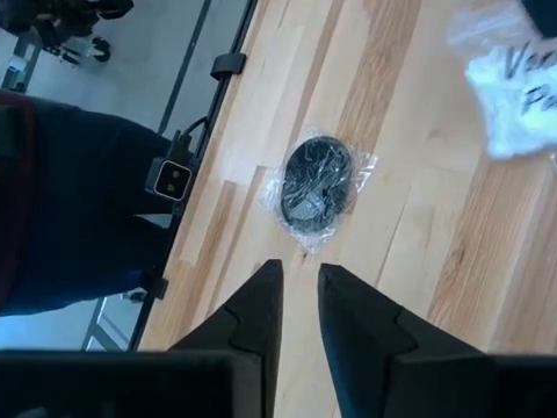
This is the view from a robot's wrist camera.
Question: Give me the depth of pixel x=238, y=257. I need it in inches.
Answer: 16.2

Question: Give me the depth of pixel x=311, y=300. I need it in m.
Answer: 0.348

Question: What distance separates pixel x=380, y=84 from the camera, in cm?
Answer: 35.8

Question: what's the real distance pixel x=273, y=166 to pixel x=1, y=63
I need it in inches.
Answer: 126.1

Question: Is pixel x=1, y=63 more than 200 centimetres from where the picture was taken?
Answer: yes

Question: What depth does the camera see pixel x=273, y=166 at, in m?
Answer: 0.413

